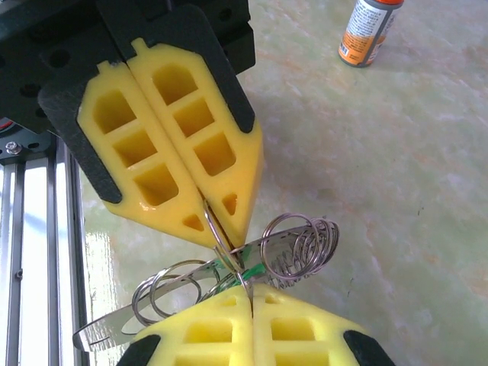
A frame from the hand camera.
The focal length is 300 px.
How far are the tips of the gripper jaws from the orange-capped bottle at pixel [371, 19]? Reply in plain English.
The gap between the jaw tips and the orange-capped bottle at pixel [371, 19] is about 386 mm.

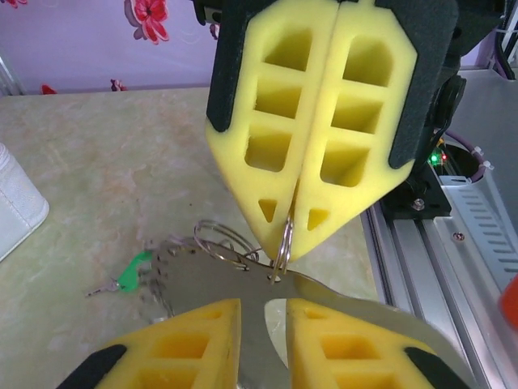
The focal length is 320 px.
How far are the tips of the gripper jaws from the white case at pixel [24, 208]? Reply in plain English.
The gap between the jaw tips and the white case at pixel [24, 208] is about 371 mm.

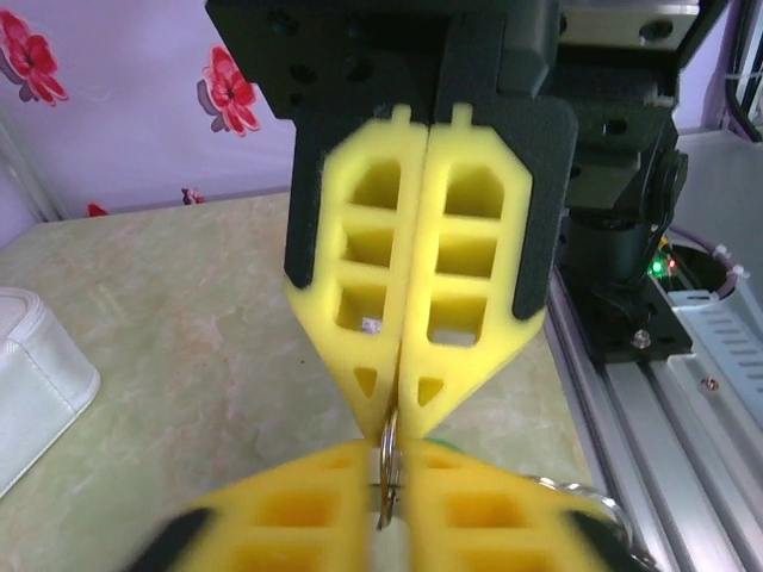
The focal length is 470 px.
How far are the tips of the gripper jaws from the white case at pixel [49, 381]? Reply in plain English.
The gap between the jaw tips and the white case at pixel [49, 381] is about 358 mm.

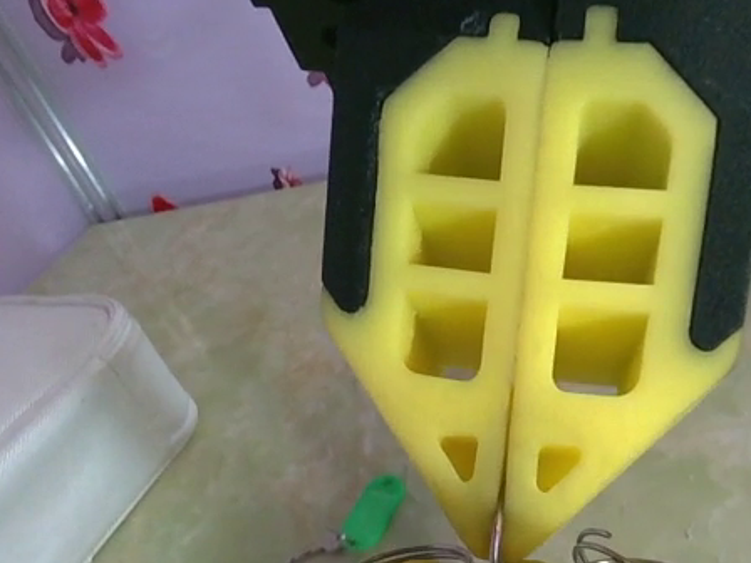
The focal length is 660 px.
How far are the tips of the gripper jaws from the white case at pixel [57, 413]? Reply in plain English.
The gap between the jaw tips and the white case at pixel [57, 413] is about 325 mm.

